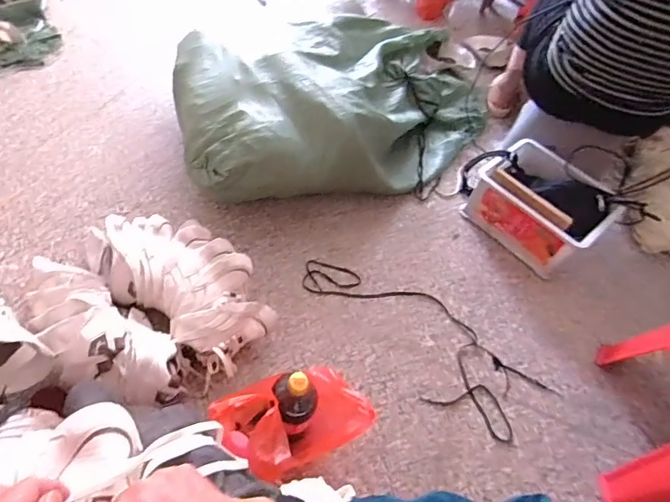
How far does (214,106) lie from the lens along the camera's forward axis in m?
0.992

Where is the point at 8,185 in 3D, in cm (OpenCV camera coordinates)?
(-82.3, -16.5, 103.2)

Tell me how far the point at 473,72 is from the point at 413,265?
0.825 m

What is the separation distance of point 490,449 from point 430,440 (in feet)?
0.372

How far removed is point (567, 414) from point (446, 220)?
0.495 meters

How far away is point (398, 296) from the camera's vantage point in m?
1.083

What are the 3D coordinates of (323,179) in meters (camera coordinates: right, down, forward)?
(-0.032, -0.171, 1.058)

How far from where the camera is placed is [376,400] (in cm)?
95.3

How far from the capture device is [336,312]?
40.63 inches

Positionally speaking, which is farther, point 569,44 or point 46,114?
point 46,114

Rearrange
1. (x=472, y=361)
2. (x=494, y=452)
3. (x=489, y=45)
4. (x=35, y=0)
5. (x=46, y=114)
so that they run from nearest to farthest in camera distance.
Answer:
(x=494, y=452), (x=472, y=361), (x=46, y=114), (x=35, y=0), (x=489, y=45)

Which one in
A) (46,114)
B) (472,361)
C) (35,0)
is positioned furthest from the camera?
(35,0)

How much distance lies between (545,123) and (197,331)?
1.061m

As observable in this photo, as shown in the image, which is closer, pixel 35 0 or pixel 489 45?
pixel 35 0

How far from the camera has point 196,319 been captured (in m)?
0.850

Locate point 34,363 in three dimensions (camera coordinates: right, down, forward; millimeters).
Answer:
(-501, 187, 713)

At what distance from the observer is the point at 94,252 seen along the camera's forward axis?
980 mm

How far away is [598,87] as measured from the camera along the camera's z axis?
110.8 centimetres

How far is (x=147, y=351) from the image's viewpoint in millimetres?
788

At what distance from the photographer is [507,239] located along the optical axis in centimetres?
120.7

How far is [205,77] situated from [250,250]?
43.2cm

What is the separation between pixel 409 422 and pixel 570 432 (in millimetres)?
320
